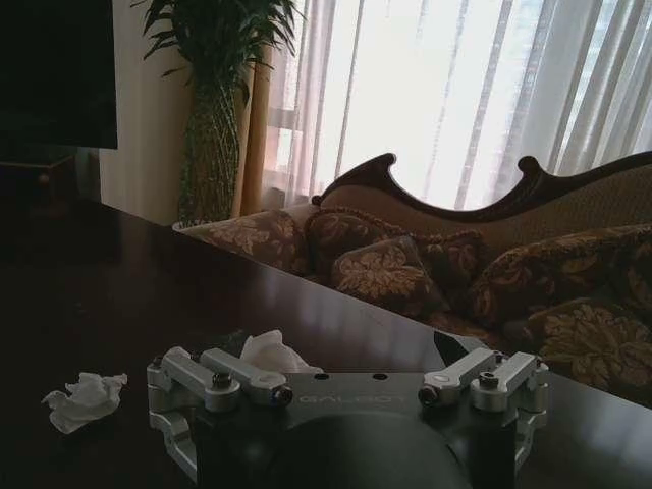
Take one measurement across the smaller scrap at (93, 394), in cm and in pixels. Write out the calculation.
Real span ≈ 6.1 cm
Opposite edges: (49, 416), (127, 378)
Span in pixels = √((127 - 49)² + (416 - 378)²) = 87 px
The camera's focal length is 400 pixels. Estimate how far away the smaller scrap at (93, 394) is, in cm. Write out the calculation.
Depth = focal length · real span / span in pixels = 400 · 6.1 / 87 = 28.0 cm
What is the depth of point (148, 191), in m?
2.650
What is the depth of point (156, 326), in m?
0.393
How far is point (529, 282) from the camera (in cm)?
120.5
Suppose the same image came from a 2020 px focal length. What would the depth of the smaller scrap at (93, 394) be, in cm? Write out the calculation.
Depth = focal length · real span / span in pixels = 2020 · 6.1 / 87 = 141.6 cm
